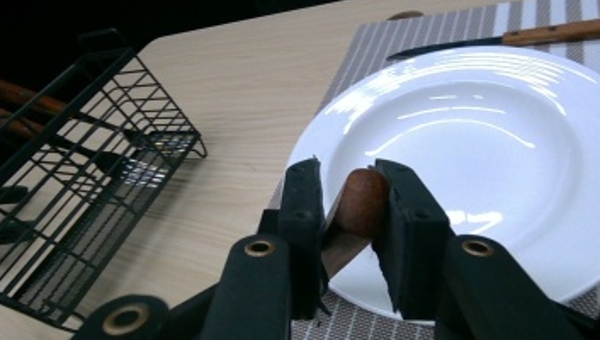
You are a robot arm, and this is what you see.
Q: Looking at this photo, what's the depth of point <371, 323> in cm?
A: Depth: 21.4 cm.
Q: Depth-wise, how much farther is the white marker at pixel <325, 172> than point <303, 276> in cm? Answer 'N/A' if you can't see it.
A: N/A
